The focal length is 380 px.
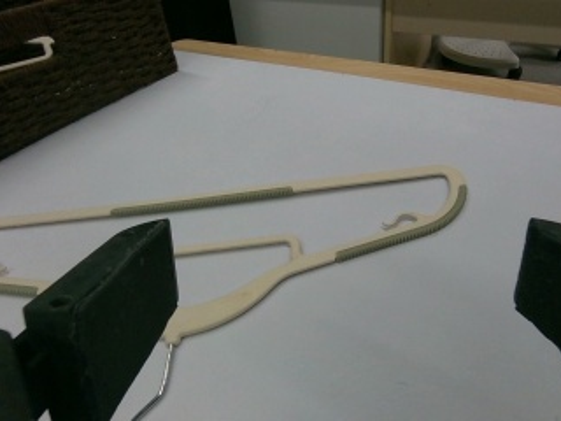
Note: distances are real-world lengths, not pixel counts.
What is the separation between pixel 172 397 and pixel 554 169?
0.31 metres

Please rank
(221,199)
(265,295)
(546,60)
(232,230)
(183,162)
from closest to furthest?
(265,295), (232,230), (221,199), (183,162), (546,60)

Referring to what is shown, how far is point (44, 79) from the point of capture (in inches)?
16.44

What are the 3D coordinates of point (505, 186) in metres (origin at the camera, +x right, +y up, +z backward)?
(0.172, 0.018, -0.277)

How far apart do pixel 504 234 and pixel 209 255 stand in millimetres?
201

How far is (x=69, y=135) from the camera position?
435 millimetres

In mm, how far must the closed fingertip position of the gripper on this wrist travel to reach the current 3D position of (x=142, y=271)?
56

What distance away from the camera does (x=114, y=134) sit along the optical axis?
42.8 centimetres

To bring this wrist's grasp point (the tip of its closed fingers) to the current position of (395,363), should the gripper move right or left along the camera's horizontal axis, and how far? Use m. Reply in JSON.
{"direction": "right", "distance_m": 0.041}

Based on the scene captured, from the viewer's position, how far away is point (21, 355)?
0.204 feet

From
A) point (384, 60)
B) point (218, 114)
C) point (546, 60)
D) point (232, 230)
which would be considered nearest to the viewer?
point (232, 230)

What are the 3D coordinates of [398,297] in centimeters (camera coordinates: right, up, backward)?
(7.0, -5.1, -22.1)

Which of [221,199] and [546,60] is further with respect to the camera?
[546,60]

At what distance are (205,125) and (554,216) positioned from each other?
0.33 metres

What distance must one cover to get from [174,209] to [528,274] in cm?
27.0

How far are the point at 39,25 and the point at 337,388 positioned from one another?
43.9 centimetres

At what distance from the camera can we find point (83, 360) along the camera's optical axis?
0.06m

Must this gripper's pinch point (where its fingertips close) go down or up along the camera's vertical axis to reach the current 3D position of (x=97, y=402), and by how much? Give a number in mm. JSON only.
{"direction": "down", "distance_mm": 24}

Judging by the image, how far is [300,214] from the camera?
288 millimetres

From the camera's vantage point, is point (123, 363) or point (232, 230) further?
point (232, 230)

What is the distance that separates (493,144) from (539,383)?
212 millimetres

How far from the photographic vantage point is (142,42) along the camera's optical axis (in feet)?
1.62

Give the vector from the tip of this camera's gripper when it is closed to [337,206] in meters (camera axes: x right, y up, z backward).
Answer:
(0.026, 0.012, -0.178)

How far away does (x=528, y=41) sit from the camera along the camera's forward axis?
117.6 centimetres

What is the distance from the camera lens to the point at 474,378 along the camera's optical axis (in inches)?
7.07

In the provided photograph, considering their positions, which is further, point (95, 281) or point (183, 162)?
point (183, 162)

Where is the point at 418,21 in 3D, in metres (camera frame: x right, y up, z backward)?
(0.506, 0.692, -1.355)
